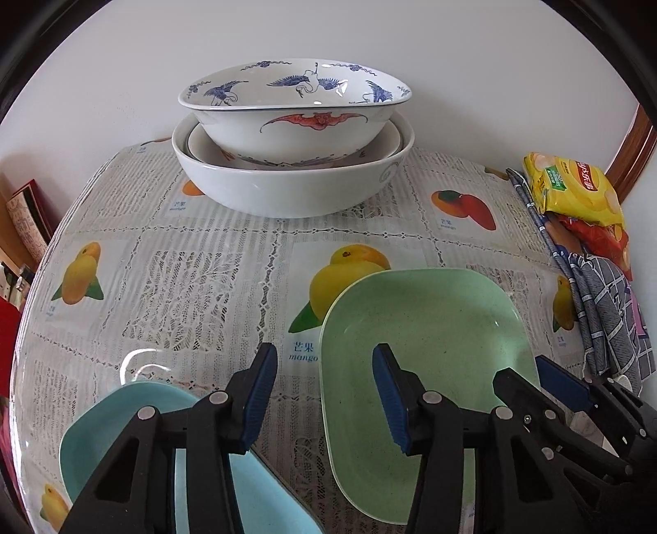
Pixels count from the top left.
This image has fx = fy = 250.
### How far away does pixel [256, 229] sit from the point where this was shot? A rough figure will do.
19 cm

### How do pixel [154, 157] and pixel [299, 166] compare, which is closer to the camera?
Pixel [299, 166]

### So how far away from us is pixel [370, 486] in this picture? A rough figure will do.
10 cm

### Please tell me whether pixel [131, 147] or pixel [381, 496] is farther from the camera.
Pixel [131, 147]

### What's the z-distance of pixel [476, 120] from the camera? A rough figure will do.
25 cm

